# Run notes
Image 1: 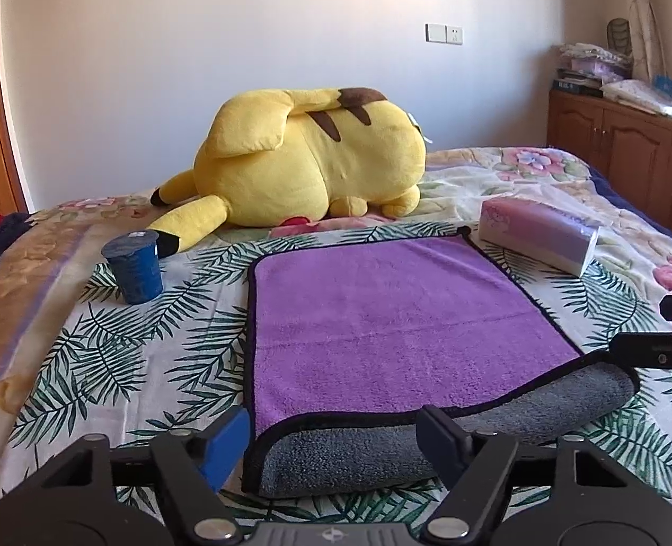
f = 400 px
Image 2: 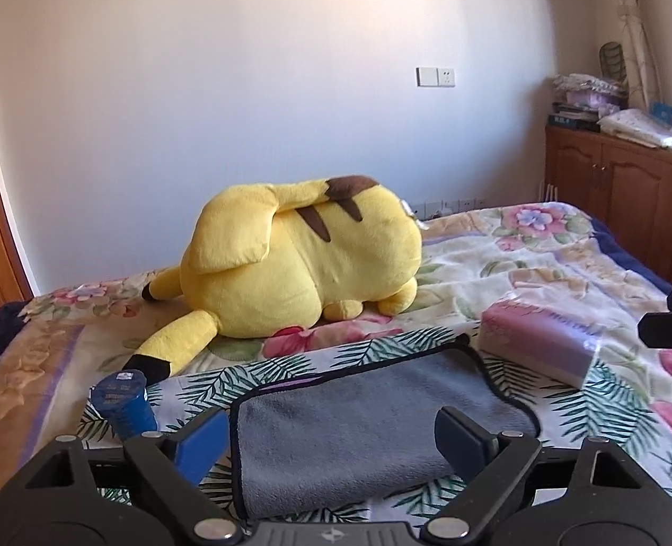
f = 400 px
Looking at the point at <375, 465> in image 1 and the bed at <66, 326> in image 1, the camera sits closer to the point at <375, 465> in image 1.
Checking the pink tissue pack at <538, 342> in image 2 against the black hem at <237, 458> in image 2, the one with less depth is the black hem.
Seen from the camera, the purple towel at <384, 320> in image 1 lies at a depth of 35.5 cm.
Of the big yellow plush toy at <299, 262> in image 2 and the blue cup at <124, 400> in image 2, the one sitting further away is the big yellow plush toy.
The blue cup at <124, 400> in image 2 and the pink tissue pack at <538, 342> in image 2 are 47.3 cm apart.
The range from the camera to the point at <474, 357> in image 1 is 30.7 cm.
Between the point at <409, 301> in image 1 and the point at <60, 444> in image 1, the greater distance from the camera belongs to the point at <409, 301> in image 1.
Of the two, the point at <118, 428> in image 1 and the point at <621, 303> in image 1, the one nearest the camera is the point at <118, 428> in image 1.
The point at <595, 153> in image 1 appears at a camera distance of 140.2 cm.
